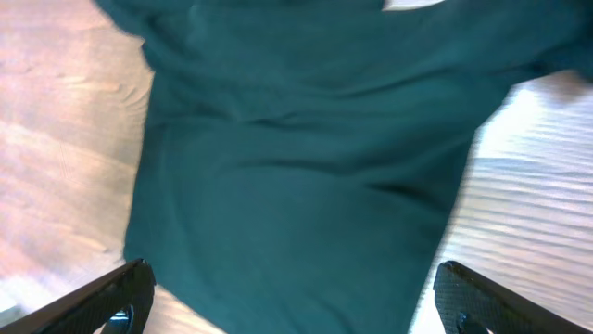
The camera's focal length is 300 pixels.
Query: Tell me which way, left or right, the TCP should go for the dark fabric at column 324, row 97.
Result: Pretty sure it's right.
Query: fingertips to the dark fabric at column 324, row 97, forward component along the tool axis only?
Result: 0.245 metres forward.
